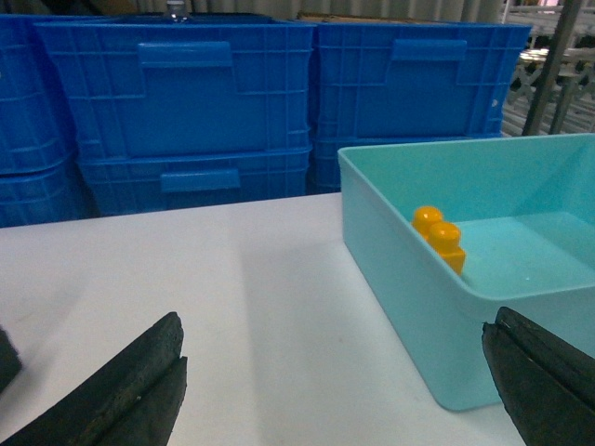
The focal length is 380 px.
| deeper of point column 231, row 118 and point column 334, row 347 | point column 231, row 118 |
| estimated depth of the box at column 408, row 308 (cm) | 26.5 |
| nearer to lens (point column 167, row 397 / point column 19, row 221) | point column 167, row 397 |
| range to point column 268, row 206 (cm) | 48.7 |
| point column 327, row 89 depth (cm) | 53.3 |
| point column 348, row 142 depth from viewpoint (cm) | 57.0 |
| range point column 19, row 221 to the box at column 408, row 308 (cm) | 47.3 |
